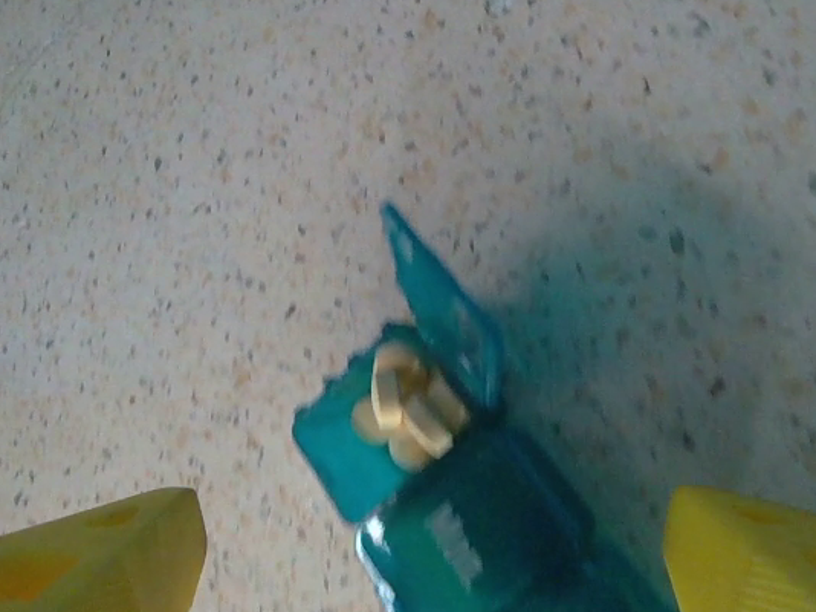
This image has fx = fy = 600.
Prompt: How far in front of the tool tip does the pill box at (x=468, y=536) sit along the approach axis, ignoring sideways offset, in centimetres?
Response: 1.1 cm

